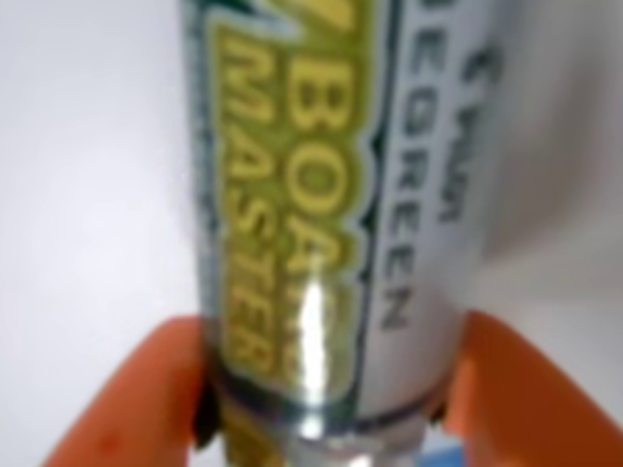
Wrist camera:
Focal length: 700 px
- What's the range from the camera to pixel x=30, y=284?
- ~7 cm
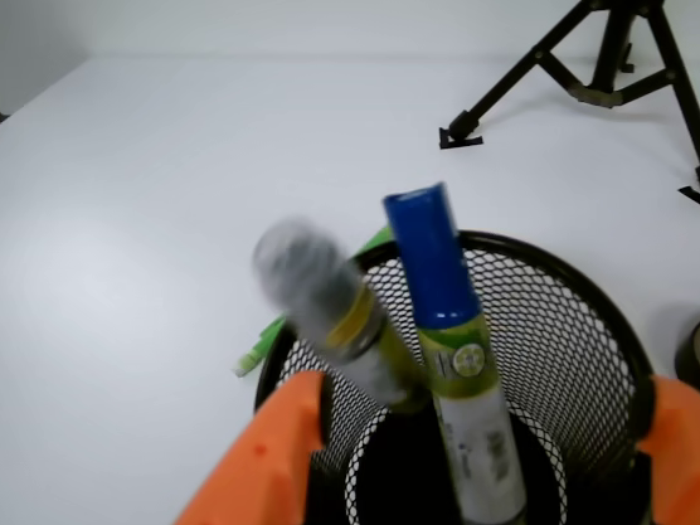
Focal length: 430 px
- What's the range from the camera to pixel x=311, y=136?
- ~36 cm
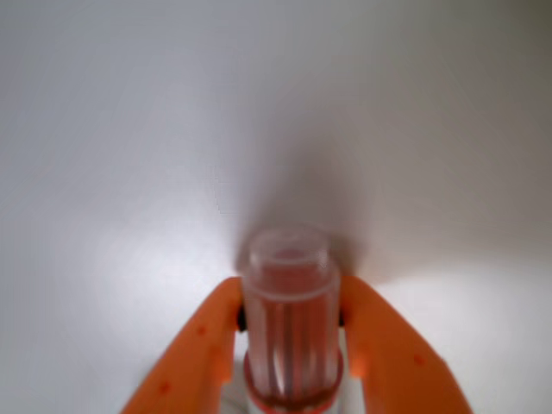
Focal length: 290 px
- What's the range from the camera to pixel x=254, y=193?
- ~11 cm
